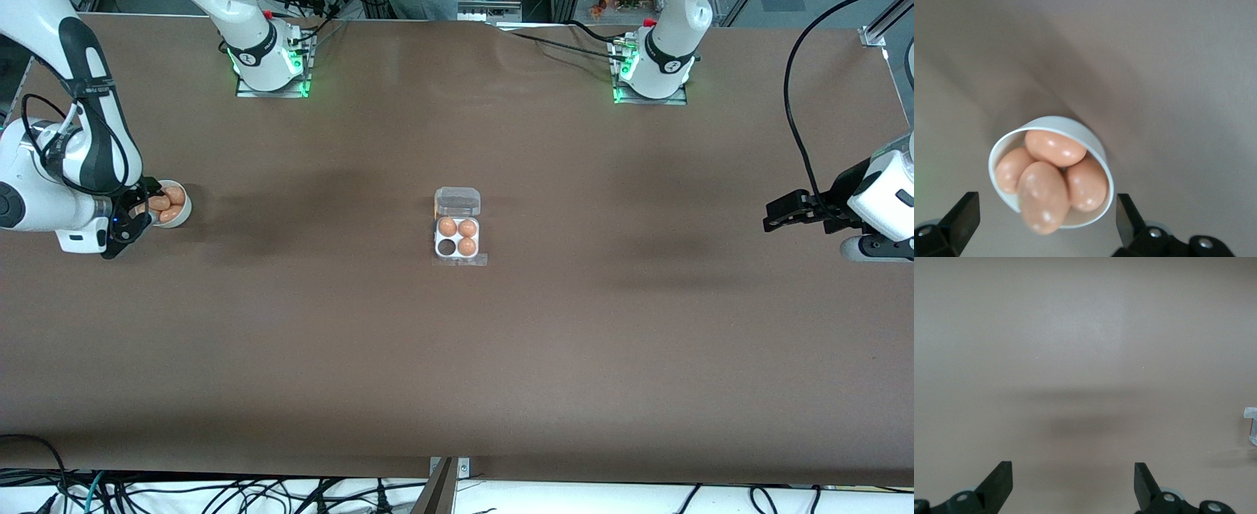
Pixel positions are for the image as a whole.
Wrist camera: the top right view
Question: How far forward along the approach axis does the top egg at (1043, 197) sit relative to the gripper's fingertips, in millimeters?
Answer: 28 mm.

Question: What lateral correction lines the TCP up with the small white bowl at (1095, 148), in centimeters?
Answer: Right 3.8 cm.

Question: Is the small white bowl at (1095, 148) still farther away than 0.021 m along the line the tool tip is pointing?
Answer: Yes.

